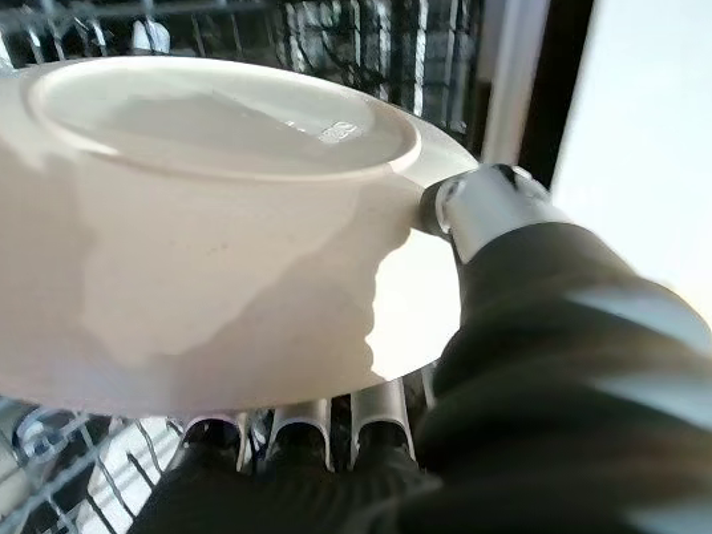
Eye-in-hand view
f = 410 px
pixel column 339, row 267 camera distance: 3.8 inches.
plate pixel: column 181, row 235
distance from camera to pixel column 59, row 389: 3.3 inches.
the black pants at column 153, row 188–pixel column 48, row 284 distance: No black pants in view.
